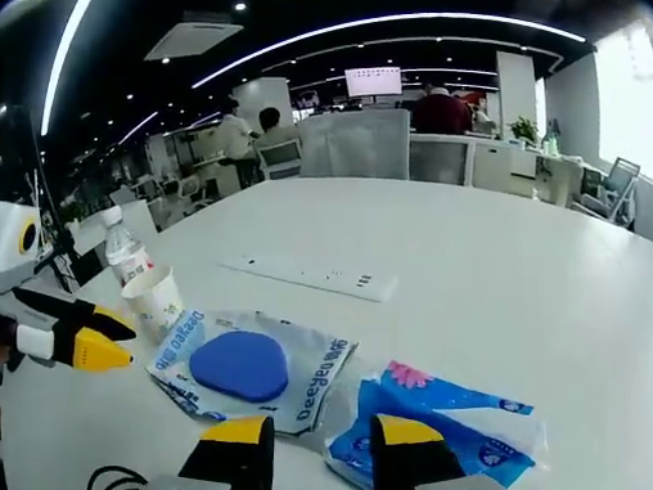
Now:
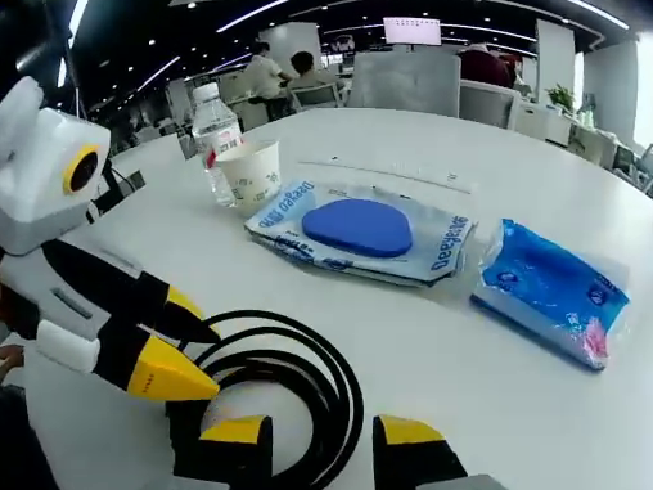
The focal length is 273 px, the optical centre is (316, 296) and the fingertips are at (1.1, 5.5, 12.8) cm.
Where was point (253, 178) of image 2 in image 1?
[153, 312]
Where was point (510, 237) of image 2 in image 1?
[368, 400]
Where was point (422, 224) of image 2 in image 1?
[300, 354]
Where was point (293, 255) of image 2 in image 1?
[181, 404]
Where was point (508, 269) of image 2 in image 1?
[367, 433]
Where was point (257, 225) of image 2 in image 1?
[154, 367]
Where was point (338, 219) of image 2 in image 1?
[220, 360]
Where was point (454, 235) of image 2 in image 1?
[322, 375]
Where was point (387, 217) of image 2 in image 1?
[263, 354]
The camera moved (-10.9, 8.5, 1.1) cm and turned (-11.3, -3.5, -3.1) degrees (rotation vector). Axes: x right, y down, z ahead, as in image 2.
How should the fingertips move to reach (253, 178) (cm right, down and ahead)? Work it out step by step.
Same point in image 1: (153, 312)
Lens distortion: too large to triangulate
Depth by eye: about 27.9 cm
Right of the camera: about -7.0 cm
Down from the camera: about -13.2 cm
Offset = (right, down, depth) - fingertips = (-7.0, -13.2, 27.9) - (1.1, 5.5, 12.8) = (-8.1, -18.7, 15.1) cm
Would the fingertips close on that exact spot? no
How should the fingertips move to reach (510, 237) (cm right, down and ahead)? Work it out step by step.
Same point in image 1: (368, 400)
Lens distortion: too large to triangulate
Depth by eye: about 17.1 cm
Right of the camera: about 15.3 cm
Down from the camera: about -4.7 cm
Offset = (right, down, depth) - fingertips = (15.3, -4.7, 17.1) - (1.1, 5.5, 12.8) = (14.2, -10.2, 4.3) cm
Would the fingertips close on that exact spot? no
